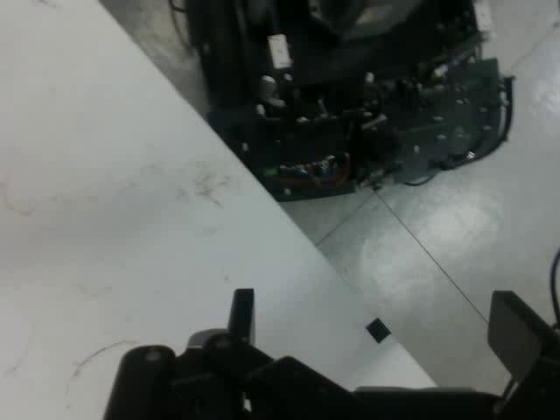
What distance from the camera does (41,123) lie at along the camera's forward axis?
40.7cm

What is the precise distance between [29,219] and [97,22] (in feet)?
0.524

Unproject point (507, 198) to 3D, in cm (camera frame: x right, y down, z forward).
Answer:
(52.9, -2.6, 124.2)

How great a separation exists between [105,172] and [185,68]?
784mm

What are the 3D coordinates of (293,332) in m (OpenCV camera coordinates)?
(0.011, 0.102, 0.435)

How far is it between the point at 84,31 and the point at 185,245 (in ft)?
0.596

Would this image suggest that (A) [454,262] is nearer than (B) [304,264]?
No

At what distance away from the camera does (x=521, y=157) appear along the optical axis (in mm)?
1246

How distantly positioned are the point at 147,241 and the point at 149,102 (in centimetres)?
10.9

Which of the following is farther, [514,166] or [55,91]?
[514,166]

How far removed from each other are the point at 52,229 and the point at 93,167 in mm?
57

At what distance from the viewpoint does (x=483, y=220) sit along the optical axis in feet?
4.048

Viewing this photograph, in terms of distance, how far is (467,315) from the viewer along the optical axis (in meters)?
1.230

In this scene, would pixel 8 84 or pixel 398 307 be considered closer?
pixel 8 84

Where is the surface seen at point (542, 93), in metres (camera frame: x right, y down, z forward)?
(0.613, -0.272, 1.250)

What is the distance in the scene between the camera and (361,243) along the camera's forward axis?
3.924ft

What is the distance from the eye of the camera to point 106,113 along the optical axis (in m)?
0.413

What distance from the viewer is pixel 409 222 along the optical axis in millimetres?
1212

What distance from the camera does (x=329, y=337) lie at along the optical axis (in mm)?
438

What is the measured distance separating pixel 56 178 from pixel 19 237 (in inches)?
2.08

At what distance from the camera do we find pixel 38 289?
0.409 metres
